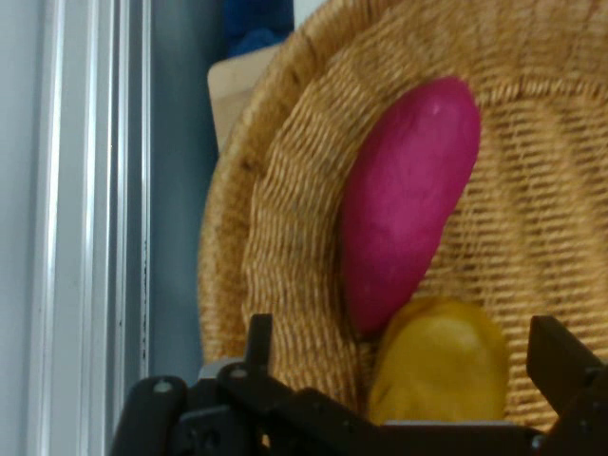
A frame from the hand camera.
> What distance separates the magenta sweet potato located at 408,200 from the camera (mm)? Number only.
232
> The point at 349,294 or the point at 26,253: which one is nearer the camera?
point at 349,294
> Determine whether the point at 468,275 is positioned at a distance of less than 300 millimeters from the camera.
Yes.
